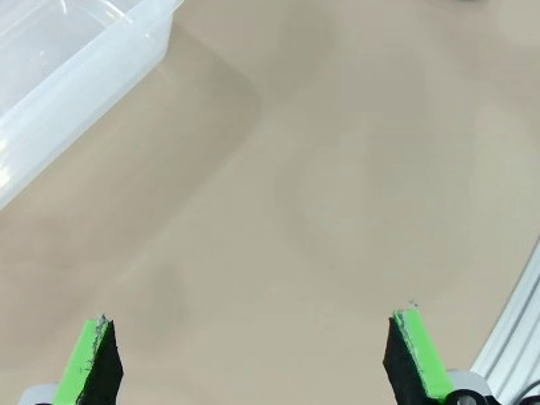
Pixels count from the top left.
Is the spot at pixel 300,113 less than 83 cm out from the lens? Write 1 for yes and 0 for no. 1
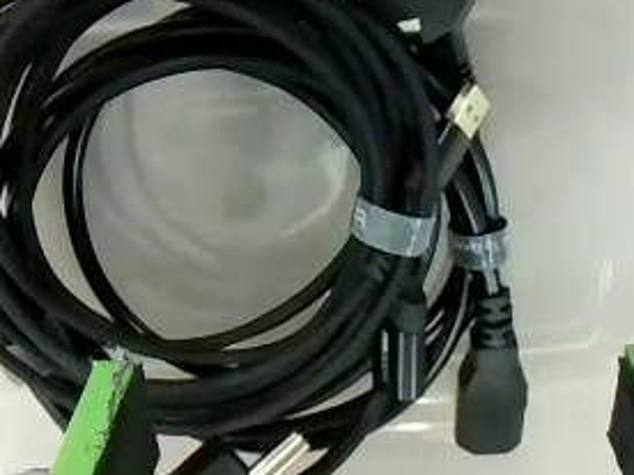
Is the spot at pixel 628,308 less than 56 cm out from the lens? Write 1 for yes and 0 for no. 1
